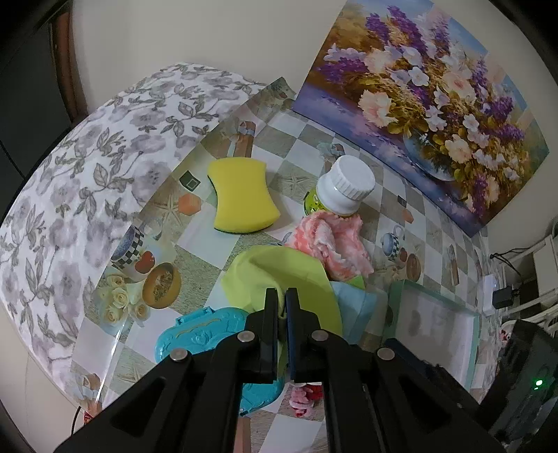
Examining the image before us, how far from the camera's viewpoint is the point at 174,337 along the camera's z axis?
0.122 meters

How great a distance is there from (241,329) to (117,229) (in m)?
0.206

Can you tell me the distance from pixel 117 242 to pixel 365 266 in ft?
0.991

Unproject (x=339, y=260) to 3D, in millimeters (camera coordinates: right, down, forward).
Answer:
(60, 21, 202)

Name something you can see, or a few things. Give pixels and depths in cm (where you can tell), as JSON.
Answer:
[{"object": "lime-green cloth", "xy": [279, 275]}, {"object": "yellow sponge", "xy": [242, 195], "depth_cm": 24.2}, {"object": "turquoise plastic case", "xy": [202, 335], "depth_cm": 12.8}, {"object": "flower painting", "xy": [436, 98], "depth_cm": 25.7}, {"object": "white-capped bottle", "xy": [344, 188], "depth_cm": 20.8}]

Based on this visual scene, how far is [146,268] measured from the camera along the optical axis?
0.203 meters

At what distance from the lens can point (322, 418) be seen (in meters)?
0.189

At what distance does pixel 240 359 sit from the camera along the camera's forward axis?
7.0 cm

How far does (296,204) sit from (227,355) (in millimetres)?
251

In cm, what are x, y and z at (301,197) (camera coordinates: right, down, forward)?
(3.3, -6.1, 30.4)

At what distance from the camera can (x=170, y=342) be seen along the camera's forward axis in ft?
0.392

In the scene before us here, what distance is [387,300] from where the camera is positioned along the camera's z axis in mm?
276

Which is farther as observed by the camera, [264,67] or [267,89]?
[264,67]

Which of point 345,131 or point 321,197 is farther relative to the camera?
point 345,131

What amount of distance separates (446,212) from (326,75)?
0.428 metres

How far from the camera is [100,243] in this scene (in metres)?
0.199

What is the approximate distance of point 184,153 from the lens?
28.2 centimetres
